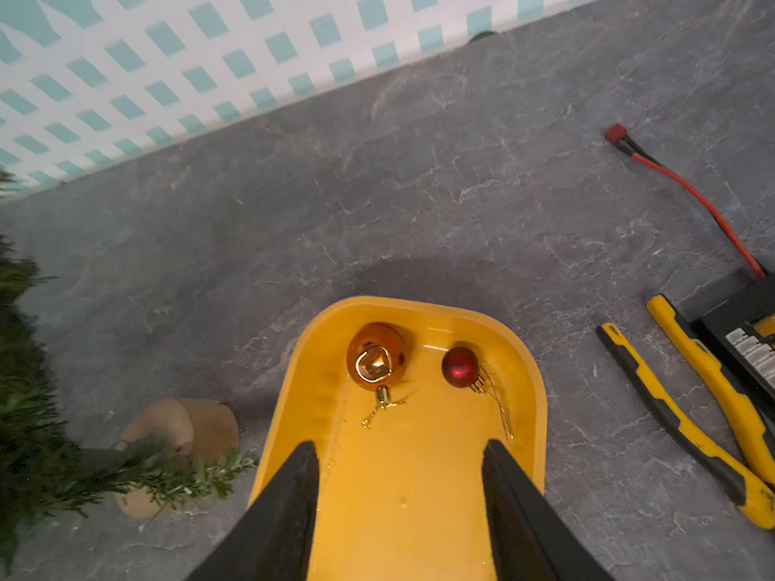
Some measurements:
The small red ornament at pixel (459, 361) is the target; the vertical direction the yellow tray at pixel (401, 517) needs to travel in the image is up.
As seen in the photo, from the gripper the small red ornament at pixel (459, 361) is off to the right.
